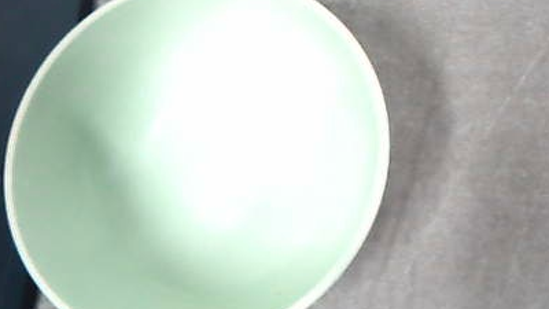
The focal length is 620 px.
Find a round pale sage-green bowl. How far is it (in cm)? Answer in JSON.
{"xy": [196, 164], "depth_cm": 27.6}
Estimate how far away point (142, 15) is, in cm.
23.9
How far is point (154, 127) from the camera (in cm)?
27.8
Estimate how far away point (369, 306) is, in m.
0.249
